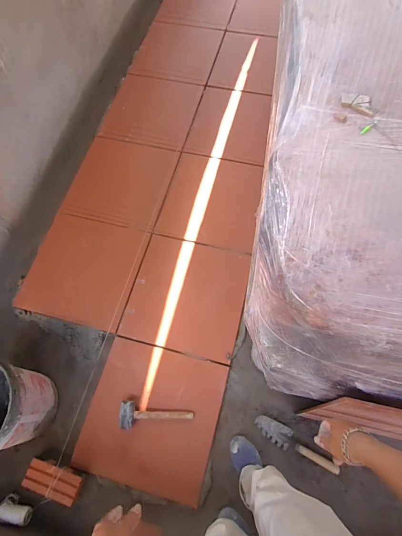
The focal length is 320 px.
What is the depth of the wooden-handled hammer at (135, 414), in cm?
122.8
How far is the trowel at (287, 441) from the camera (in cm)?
118.8
